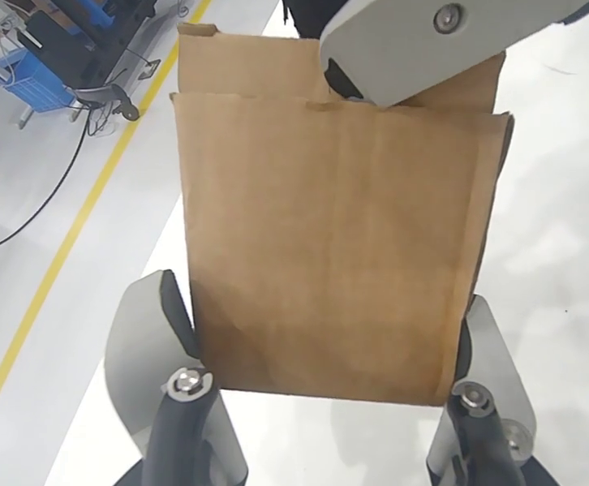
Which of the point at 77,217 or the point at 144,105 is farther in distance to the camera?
the point at 144,105

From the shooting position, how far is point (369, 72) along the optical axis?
0.291 ft

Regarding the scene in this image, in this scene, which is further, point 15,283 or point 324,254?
point 15,283

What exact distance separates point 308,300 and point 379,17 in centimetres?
6.6

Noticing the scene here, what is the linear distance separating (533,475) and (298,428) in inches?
6.18

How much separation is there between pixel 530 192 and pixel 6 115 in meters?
4.042

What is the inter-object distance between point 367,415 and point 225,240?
140mm

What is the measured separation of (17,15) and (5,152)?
3.734 feet

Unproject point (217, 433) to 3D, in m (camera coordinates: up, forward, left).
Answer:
(-0.042, 0.083, 0.017)

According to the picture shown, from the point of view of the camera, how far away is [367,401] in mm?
109

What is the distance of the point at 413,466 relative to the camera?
0.173 metres

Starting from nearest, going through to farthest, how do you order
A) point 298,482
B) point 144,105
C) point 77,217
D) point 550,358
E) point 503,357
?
point 503,357 < point 550,358 < point 298,482 < point 77,217 < point 144,105

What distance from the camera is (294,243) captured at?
0.347 ft

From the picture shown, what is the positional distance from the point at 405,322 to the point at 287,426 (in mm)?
142

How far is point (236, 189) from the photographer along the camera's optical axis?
0.107 metres

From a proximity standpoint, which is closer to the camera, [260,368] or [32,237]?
[260,368]

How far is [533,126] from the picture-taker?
24.3cm

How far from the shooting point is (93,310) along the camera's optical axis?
58.48 inches

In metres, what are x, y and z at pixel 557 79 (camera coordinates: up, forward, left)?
(0.110, 0.252, -0.173)

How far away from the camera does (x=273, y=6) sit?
6.308ft

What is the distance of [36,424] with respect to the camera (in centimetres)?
134.4

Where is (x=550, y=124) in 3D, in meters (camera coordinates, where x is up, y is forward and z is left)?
(0.076, 0.238, -0.160)

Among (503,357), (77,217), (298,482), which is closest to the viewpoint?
(503,357)
